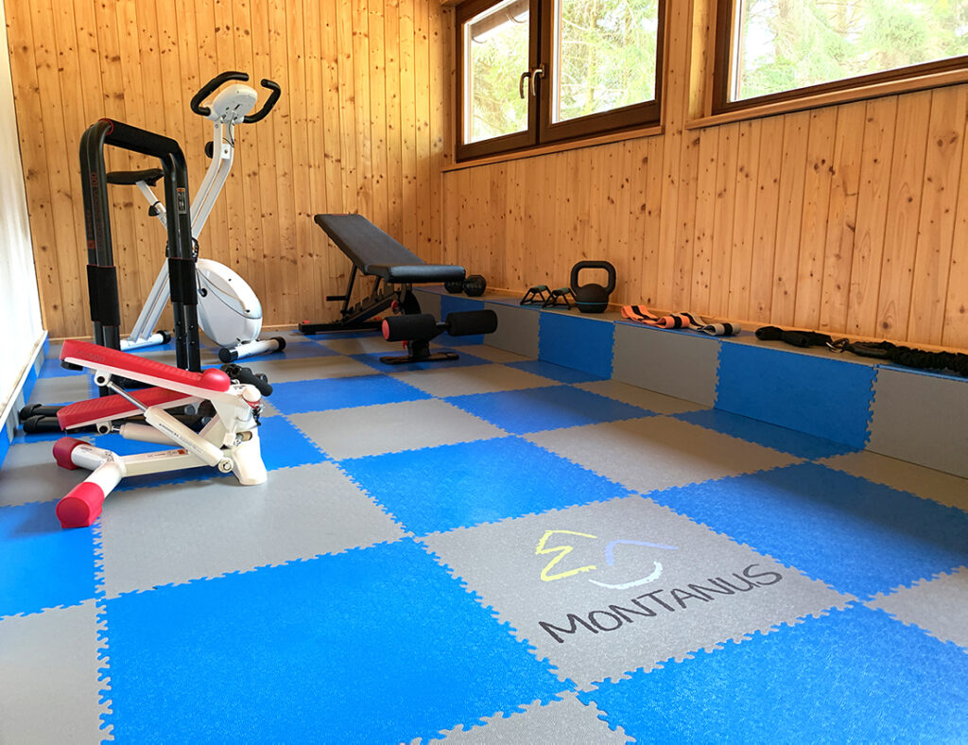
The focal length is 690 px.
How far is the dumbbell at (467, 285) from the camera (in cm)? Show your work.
Edge pixels: (444, 285), (486, 285)
Physical size ≈ 33.3 cm
Size in the image = 486 - 444 = 42 px
Depth = focal length · physical size / size in the image = 690 · 33.3 / 42 = 547.1 cm
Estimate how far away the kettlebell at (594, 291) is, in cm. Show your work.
Edge pixels: (593, 260), (593, 313)
Physical size ≈ 33.2 cm
Size in the image = 313 - 260 = 53 px
Depth = focal length · physical size / size in the image = 690 · 33.2 / 53 = 432.2 cm
